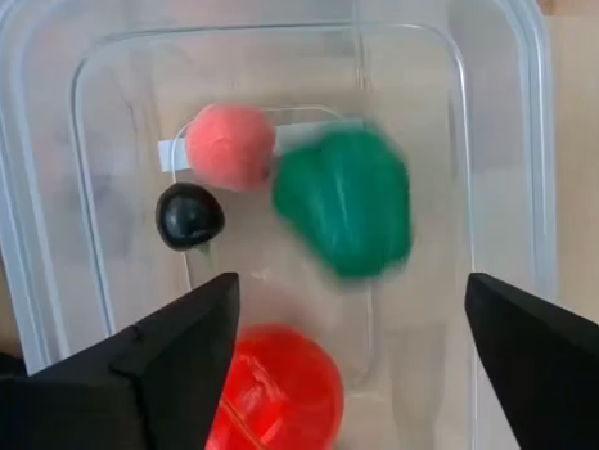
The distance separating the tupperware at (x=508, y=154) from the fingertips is 14 cm.
